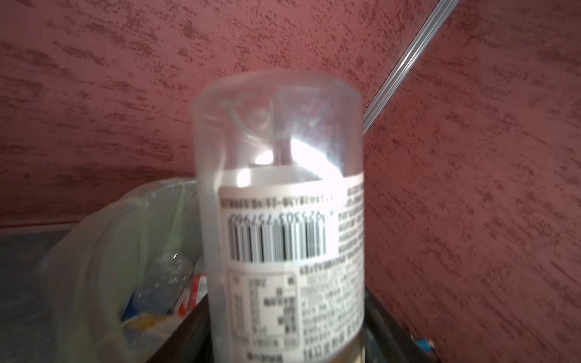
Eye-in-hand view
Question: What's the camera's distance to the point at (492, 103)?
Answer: 54.7 cm

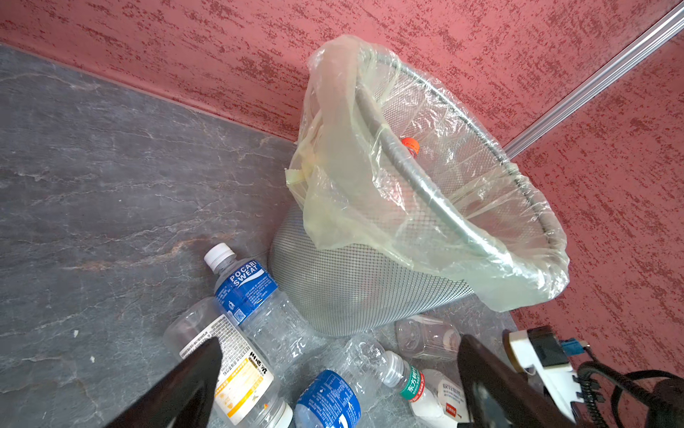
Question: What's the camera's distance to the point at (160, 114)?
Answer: 41.4 cm

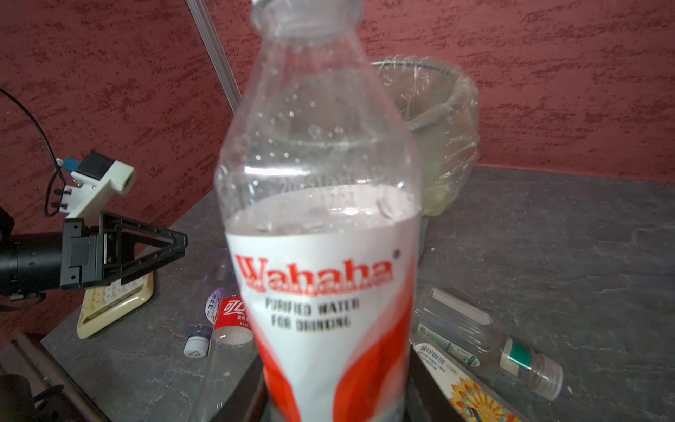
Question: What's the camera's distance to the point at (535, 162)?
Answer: 56.8 cm

